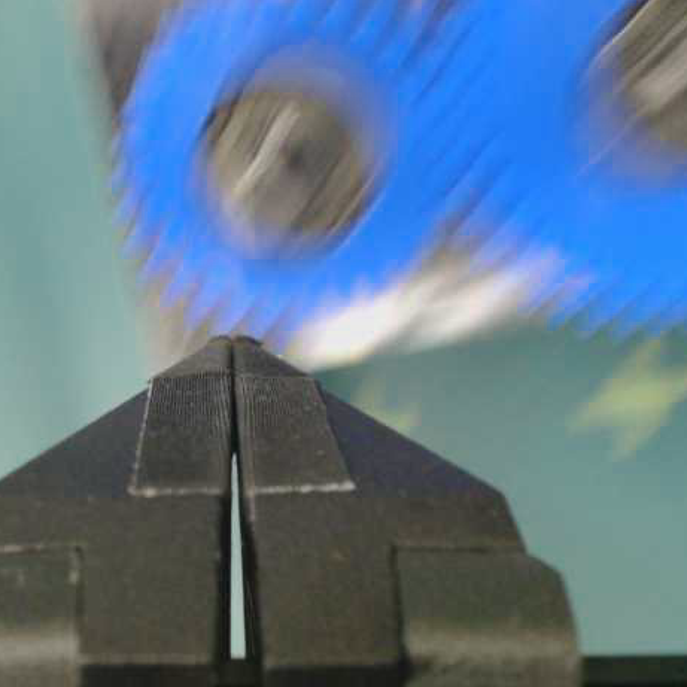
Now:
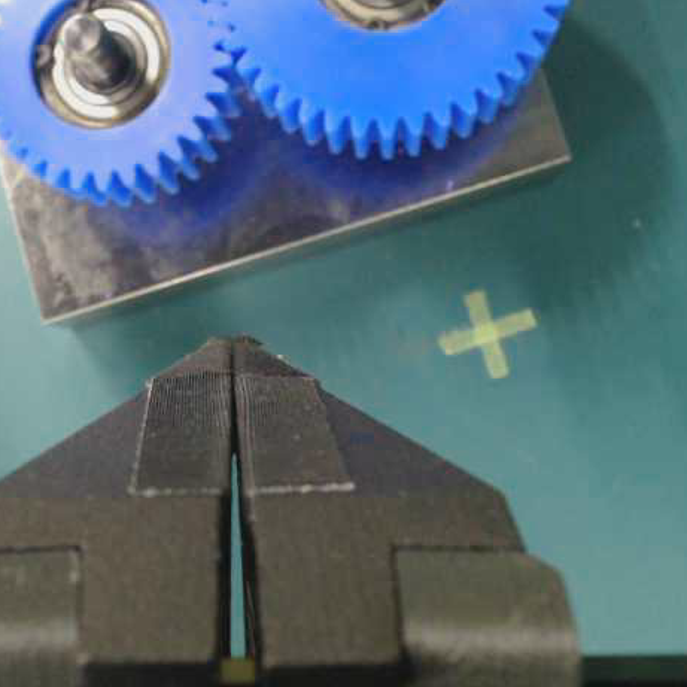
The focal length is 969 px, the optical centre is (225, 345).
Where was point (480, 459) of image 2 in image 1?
[566, 554]
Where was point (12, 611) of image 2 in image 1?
on the gripper
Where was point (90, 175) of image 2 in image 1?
hidden
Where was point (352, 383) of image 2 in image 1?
hidden
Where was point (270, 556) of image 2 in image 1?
on the gripper
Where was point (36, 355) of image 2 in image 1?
hidden
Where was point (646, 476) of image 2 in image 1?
out of view
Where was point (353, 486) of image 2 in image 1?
on the gripper
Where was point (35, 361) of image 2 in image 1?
hidden
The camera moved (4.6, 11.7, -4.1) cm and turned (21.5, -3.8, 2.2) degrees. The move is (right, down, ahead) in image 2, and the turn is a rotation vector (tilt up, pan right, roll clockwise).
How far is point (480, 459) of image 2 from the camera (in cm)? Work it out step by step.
In image 1: (566, 554)
Lens distortion: small
Without the rotation = (566, 554) rotated by (-21.5, 3.8, -2.2) degrees = (726, 986)
Shift in y = 986 − 459 = 527 px
Pixels from centre = 986 − 345 = 641 px
Depth = (focal length × move down − pixels from centre × move ahead) / shift = (969 × 11.7 − 641 × (-4.1)) / 527 = (11337.3 − (-2628.1)) / 527 = 13965.4 / 527 = 26.5 cm
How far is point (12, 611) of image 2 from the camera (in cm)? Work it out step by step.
In image 1: it moves with the camera, so can't triangulate
Depth by eye ≈ 7.8 cm
